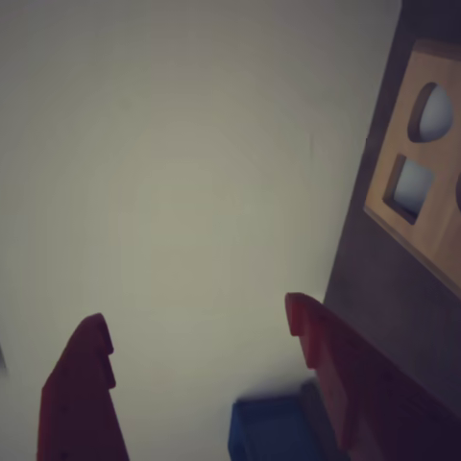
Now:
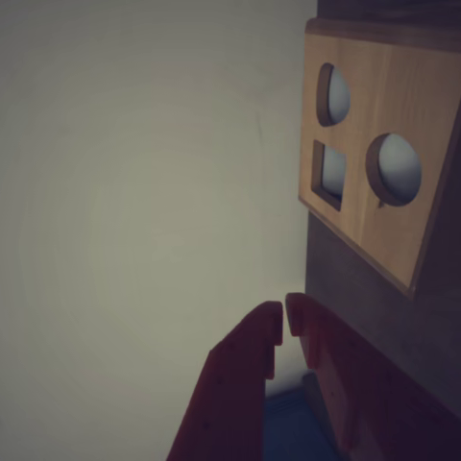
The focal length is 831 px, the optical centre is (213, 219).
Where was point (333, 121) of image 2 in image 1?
[423, 139]
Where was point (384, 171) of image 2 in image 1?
out of view
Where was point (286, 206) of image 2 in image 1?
[334, 215]
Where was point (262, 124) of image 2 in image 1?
[338, 131]
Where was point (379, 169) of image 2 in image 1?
out of view
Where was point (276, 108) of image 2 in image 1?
[355, 117]
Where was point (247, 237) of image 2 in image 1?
[290, 239]
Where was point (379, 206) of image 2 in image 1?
out of view
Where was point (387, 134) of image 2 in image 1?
out of view
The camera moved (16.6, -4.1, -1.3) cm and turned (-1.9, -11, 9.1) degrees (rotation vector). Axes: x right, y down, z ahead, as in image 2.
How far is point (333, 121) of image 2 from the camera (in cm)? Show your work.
Same point in image 1: (423, 139)
Lens distortion: small
Corrected for the turn = (423, 139) rotated by (1.9, 11, -9.1) degrees = (585, 57)
Disparity in x = 585 - 333 = 252 px
Pixels from centre = 585 - 213 = 372 px
Depth = (focal length * move right - pixels from centre * move ahead) / disparity = (831 * 16.6 - 372 * (-1.3)) / 252 = (13794.6 - (-483.6)) / 252 = 14278.2 / 252 = 56.7 cm
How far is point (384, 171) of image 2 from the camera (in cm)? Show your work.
Same point in image 1: out of view, so can't triangulate
Depth by eye: about 54.0 cm
